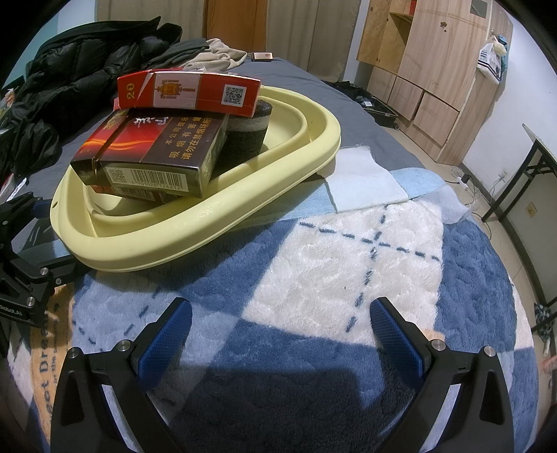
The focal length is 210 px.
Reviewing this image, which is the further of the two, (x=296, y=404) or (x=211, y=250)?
(x=211, y=250)

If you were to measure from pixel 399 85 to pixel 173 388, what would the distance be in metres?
2.188

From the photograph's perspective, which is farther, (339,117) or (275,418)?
(339,117)

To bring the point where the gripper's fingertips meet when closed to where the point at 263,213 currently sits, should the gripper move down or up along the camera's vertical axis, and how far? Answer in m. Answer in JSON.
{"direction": "up", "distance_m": 0.053}

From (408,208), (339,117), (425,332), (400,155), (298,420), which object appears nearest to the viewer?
(298,420)

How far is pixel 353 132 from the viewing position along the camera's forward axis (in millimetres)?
250

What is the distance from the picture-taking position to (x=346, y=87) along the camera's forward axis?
1614 mm

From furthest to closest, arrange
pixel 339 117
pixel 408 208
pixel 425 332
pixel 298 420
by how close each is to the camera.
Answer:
1. pixel 339 117
2. pixel 408 208
3. pixel 425 332
4. pixel 298 420

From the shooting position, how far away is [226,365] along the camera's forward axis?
9.7 cm

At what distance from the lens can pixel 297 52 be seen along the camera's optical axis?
143.9 cm

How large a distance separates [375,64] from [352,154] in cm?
221.6

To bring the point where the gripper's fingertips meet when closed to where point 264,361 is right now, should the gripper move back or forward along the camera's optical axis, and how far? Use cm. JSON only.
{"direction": "back", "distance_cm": 2.9}

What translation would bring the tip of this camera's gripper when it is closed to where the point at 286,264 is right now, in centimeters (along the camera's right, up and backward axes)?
(0.4, 2.0, -0.2)

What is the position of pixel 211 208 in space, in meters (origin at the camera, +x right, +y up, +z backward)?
(-0.032, 0.014, -0.102)

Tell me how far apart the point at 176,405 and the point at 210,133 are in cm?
15.1

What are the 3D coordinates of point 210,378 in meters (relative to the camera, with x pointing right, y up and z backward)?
(-0.035, -0.073, -0.092)

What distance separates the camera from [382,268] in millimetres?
131

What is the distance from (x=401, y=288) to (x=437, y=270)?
38 millimetres

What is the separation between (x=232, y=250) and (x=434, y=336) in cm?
14.3

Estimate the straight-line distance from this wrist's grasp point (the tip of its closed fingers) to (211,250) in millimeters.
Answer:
52

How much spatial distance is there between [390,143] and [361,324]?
24.4cm

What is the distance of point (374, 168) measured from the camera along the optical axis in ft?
0.639

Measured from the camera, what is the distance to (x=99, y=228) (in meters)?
0.109

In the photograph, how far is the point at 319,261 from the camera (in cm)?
13.3

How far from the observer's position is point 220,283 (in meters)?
0.123

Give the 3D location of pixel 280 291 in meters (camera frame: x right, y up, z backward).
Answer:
(0.001, -0.031, -0.122)

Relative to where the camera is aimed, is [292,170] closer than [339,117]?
Yes
